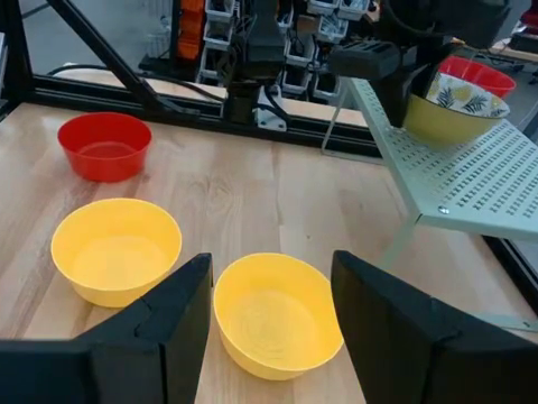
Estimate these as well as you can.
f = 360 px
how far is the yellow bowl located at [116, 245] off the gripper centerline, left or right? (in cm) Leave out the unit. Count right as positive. -14
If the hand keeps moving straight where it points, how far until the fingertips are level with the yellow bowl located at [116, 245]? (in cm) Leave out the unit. 26
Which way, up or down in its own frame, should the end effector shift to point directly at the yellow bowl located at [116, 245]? down
